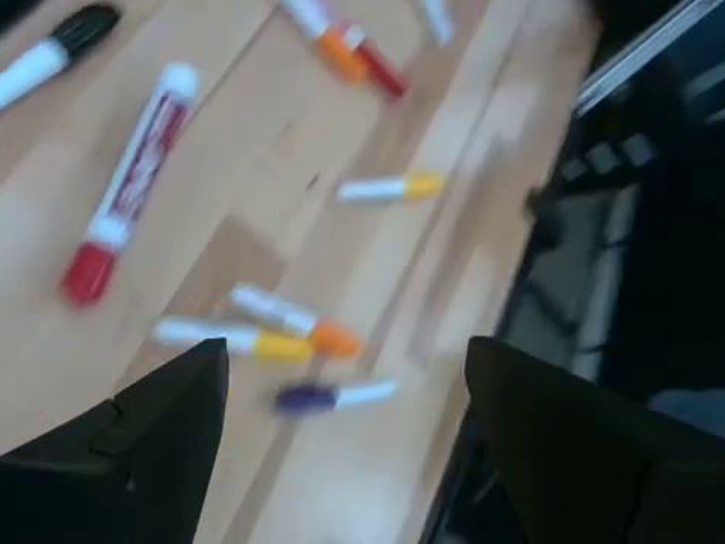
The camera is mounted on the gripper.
How far am I from the blue-capped marker at (310, 398), measured at the fingertips in cm? Number only.
Answer:
17.1
